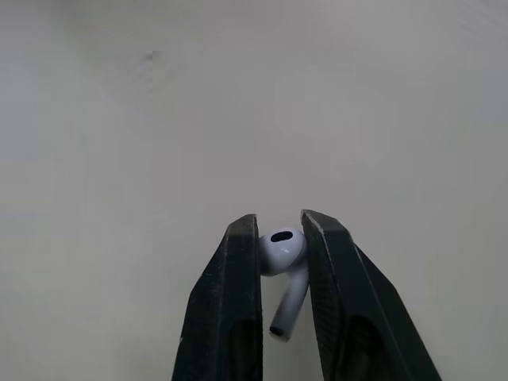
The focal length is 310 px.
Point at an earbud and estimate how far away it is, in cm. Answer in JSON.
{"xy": [282, 248], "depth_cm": 8.6}
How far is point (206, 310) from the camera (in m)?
0.06
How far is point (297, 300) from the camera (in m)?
0.08
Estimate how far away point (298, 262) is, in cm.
8.6
